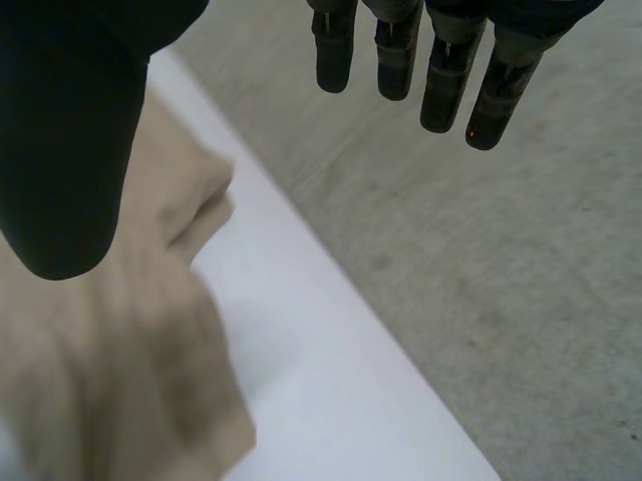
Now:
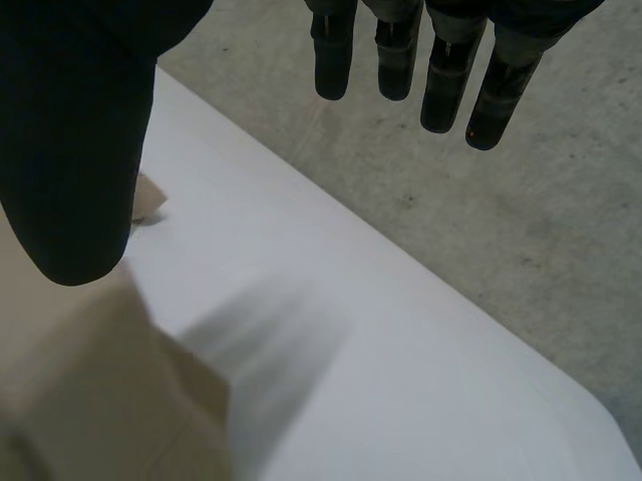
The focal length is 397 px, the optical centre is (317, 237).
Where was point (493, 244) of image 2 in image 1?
[446, 320]
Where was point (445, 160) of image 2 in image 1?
[422, 235]
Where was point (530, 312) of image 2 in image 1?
[465, 390]
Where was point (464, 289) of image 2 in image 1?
[413, 353]
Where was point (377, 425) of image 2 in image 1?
[272, 453]
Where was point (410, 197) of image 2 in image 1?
[384, 259]
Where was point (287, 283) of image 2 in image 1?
[242, 311]
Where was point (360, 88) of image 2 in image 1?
[365, 152]
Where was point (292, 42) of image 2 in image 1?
[317, 97]
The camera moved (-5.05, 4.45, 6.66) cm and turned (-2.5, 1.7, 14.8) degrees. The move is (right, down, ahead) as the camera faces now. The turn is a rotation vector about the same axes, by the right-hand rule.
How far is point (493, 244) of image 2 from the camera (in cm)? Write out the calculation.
Match in image 1: (446, 320)
Lens distortion: small
With the camera's turn undone = (446, 320) rotated by (2.5, -1.7, -14.8) degrees = (447, 268)
Parallax in x = 447 - 493 = -46 px
Pixels from centre = 447 - 317 = 130 px
Depth = (focal length * move right - pixels from centre * move ahead) / parallax = (397 * (-5.05) - 130 * 6.66) / (-46) = (-2004.85 - 865.8) / (-46) = -2870.65 / (-46) = 62.4 cm
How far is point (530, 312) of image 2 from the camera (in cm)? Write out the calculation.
Match in image 1: (465, 390)
Lens distortion: small
With the camera's turn undone = (465, 390) rotated by (2.5, -1.7, -14.8) degrees = (481, 329)
Parallax in x = 481 - 530 = -49 px
Pixels from centre = 481 - 317 = 164 px
Depth = (focal length * move right - pixels from centre * move ahead) / parallax = (397 * (-5.05) - 164 * 6.66) / (-49) = (-2004.85 - 1092.24) / (-49) = -3097.09 / (-49) = 63.2 cm
